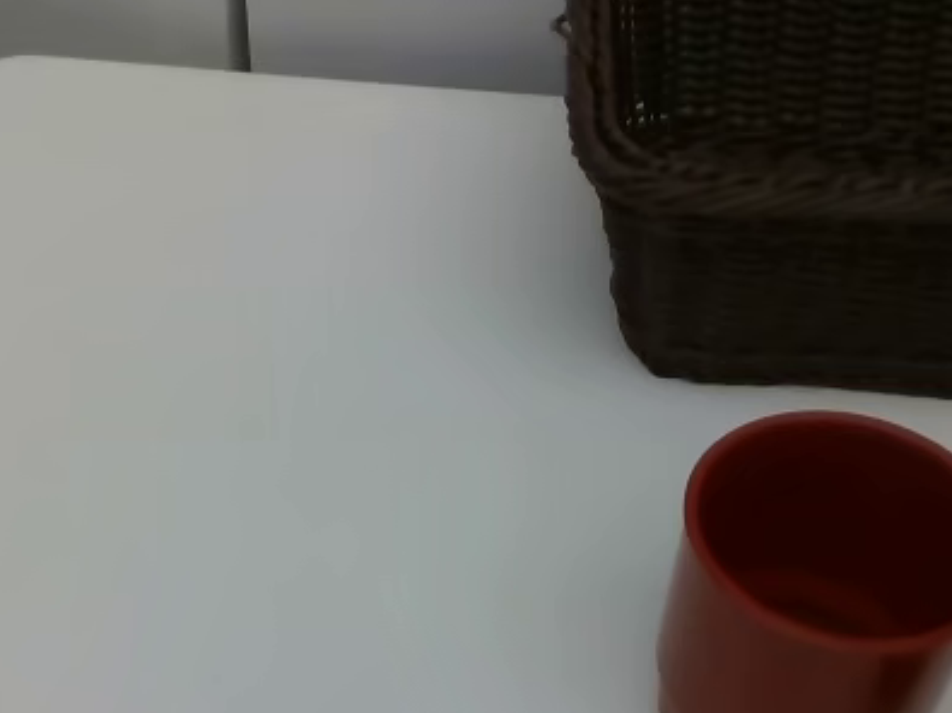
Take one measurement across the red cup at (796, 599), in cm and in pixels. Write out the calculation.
True size ≈ 7.4 cm
Edges: (685, 530), (941, 688)
Apparent size = √((941 − 685)² + (688 − 530)²) = 301 px
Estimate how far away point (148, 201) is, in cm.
57.6
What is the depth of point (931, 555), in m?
0.397
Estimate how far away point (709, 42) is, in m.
0.576
